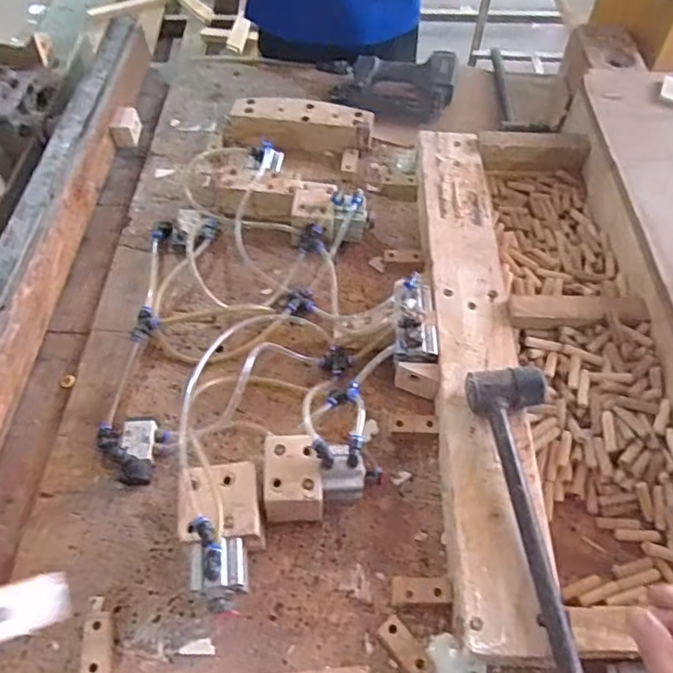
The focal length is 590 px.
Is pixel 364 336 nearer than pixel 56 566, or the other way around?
pixel 56 566

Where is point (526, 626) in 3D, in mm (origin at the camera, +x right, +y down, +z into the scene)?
(181, 277, 560)

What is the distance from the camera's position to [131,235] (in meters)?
0.924

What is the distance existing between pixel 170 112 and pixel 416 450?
786 mm

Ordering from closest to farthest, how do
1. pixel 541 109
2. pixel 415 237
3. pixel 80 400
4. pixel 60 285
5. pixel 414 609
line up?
1. pixel 414 609
2. pixel 80 400
3. pixel 60 285
4. pixel 415 237
5. pixel 541 109

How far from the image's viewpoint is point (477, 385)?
2.202 ft

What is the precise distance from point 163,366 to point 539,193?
2.225 ft

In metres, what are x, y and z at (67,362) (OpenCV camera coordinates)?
(-0.380, 0.037, 0.829)

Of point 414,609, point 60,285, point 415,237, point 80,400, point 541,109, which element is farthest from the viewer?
point 541,109

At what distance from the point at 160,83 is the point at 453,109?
579 millimetres

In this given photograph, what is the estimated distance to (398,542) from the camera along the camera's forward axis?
2.162 feet

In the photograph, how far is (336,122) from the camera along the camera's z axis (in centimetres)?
100.9

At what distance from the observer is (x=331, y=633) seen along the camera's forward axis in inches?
24.06

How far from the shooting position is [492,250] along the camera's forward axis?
0.847 metres

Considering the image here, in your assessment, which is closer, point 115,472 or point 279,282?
point 115,472

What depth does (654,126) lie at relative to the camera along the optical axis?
3.080 feet

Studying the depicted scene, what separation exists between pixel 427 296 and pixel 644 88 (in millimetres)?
584

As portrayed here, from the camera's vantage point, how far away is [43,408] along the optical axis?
78.8 cm

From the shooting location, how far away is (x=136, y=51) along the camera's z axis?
42.54 inches

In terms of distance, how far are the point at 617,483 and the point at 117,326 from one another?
0.674 meters

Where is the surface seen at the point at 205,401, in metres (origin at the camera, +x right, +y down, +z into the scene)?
(-0.169, 0.084, 0.756)

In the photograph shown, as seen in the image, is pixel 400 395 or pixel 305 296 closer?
pixel 400 395

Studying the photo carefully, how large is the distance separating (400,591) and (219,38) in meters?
2.481
